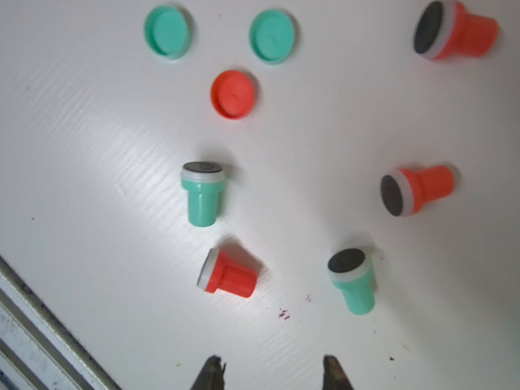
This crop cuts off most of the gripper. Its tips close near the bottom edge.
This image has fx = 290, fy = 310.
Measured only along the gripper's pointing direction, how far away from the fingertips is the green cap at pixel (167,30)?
The green cap at pixel (167,30) is 14.0 cm ahead.
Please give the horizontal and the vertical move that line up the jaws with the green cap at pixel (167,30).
It needs 6.6 cm to the left and 10.2 cm up.
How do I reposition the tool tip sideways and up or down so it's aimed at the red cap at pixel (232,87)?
Translate 2.6 cm to the left and 7.3 cm up.
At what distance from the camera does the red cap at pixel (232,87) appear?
17.8 cm.
